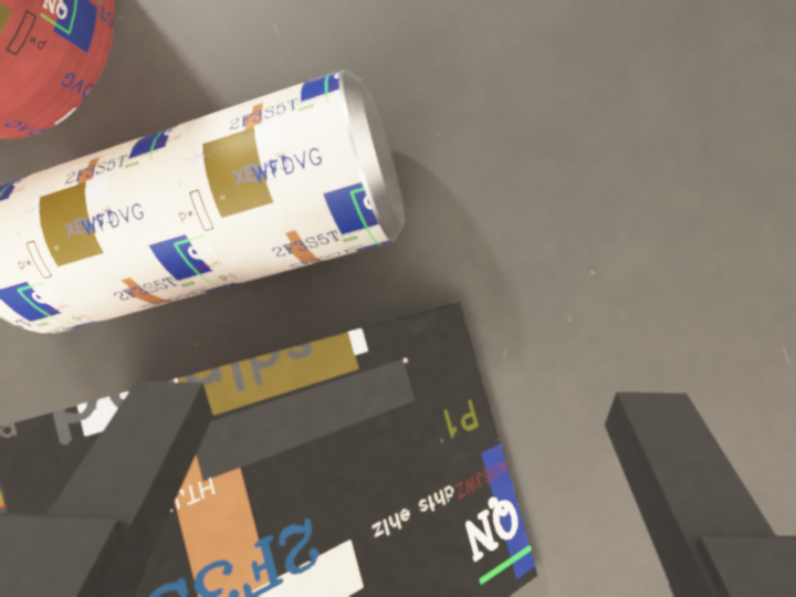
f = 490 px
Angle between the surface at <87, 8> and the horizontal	89 deg
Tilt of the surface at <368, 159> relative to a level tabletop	48 deg
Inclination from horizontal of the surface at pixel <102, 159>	40 deg
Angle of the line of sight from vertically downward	9 deg
